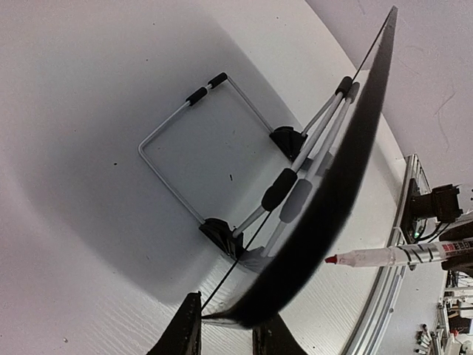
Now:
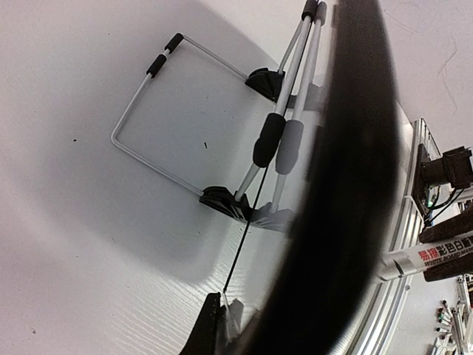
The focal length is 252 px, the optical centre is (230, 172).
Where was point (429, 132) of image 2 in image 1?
[420, 166]
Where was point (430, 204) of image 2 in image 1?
[416, 235]
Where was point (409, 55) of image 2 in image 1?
[409, 95]
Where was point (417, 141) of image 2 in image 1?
[409, 176]
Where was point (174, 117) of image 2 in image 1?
[203, 151]
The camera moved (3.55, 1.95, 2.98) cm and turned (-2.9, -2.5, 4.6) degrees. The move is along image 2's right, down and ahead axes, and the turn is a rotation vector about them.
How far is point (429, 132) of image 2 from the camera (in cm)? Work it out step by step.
Same point in image 1: (420, 166)
Lens distortion: too large to triangulate
Depth by eye ~ 58.0 cm
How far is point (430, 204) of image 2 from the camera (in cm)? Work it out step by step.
Same point in image 1: (416, 235)
Lens distortion: too large to triangulate
Depth by eye ~ 45.9 cm
